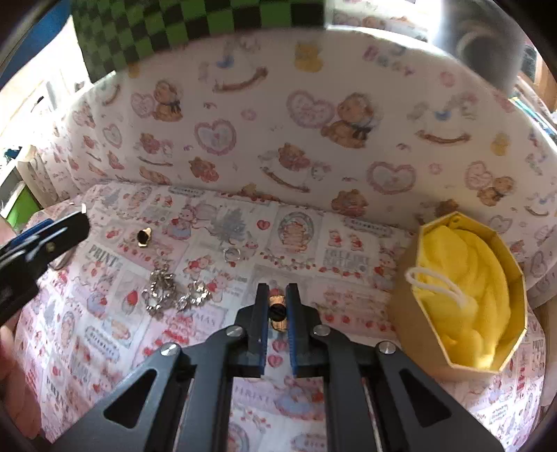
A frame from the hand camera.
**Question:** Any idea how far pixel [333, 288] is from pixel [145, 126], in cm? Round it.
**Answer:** It comes to 20cm.

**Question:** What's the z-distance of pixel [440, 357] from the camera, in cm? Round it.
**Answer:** 7cm or so.

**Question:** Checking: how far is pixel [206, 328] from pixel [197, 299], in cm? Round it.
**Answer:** I'd say 2cm.

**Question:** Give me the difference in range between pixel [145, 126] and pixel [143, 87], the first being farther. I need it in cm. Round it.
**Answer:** That's about 3cm.

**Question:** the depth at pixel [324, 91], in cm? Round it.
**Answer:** Maybe 10cm.

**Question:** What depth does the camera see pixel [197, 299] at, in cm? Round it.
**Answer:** About 14cm.

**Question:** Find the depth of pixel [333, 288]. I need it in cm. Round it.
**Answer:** 14cm, roughly.

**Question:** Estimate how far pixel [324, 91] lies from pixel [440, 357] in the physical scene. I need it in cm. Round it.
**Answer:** Roughly 16cm.

